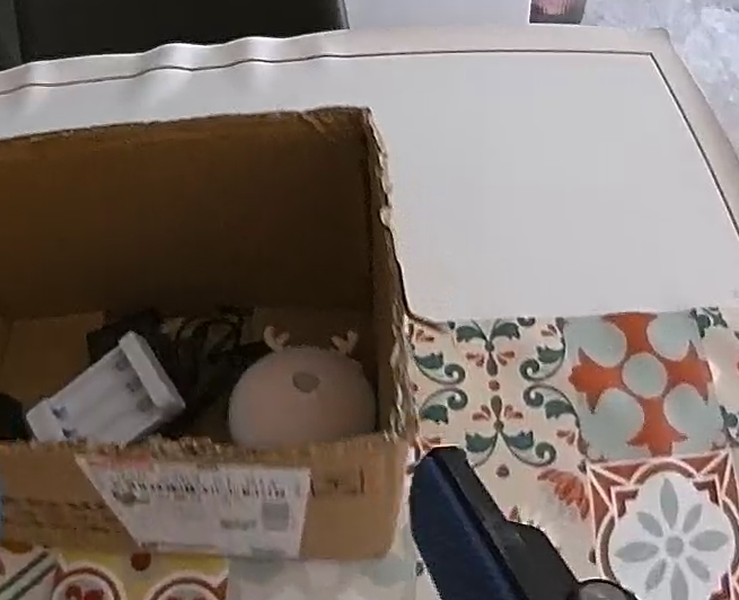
the round beige deer-faced gadget depth estimate: 0.321 metres.
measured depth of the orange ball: Not visible.
white battery charger (x, y): (x=106, y=400)
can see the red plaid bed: No.
greater camera distance (the spot at pixel (x=416, y=283), the open cardboard box at (x=81, y=237)): The spot at pixel (x=416, y=283).
